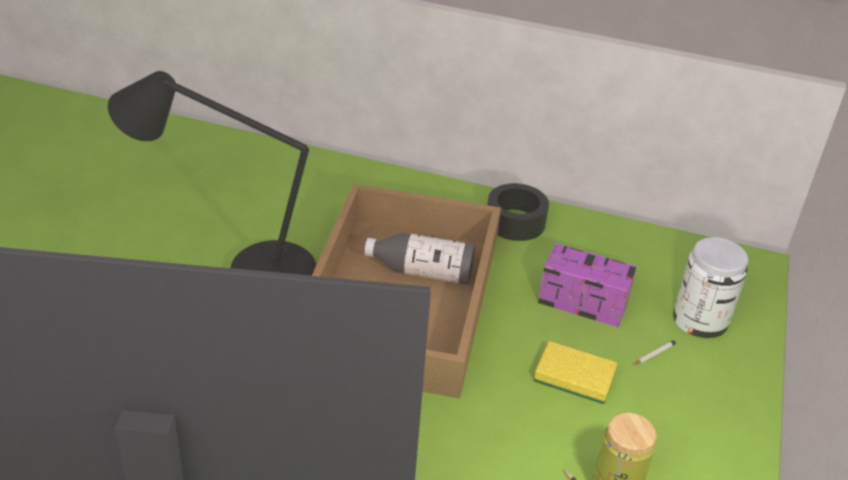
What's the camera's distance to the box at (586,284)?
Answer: 1.59 meters
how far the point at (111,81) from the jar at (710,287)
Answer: 1.34 meters
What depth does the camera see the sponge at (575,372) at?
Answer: 1.50 meters
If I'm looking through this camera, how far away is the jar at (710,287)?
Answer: 1.54 meters
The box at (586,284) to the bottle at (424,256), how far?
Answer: 0.26 meters
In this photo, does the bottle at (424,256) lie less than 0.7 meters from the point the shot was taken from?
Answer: no
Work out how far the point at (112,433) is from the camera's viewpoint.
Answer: 1.09 meters
